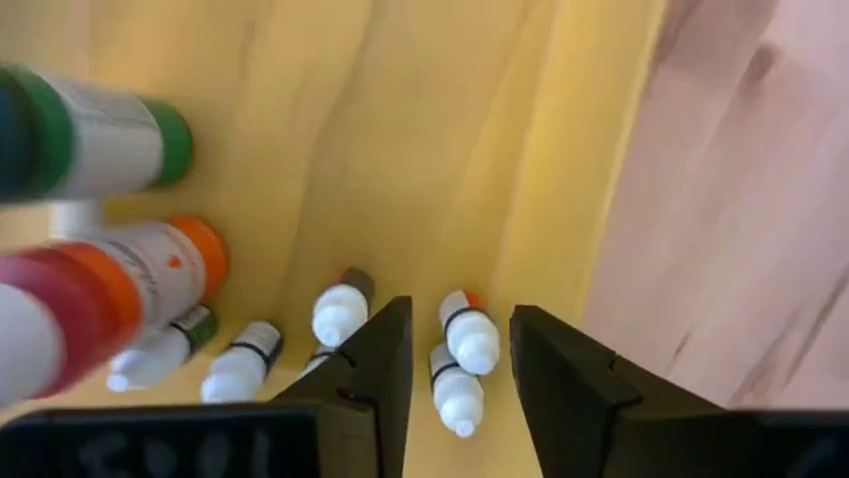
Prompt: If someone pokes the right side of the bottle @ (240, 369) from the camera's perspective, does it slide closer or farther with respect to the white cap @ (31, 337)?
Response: closer

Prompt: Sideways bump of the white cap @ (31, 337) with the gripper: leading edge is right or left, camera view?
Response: left

